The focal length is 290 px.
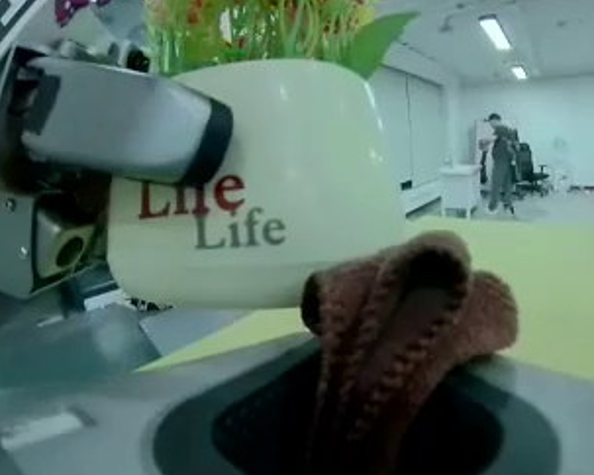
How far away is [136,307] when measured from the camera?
2156 millimetres

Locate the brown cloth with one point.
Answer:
(389, 330)

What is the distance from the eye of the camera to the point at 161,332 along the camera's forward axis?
5.040ft

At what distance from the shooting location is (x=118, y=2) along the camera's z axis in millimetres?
1891

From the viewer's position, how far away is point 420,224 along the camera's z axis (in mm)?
838

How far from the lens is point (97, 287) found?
232.0 centimetres

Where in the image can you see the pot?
(263, 212)

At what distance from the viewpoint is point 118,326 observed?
1.980 metres
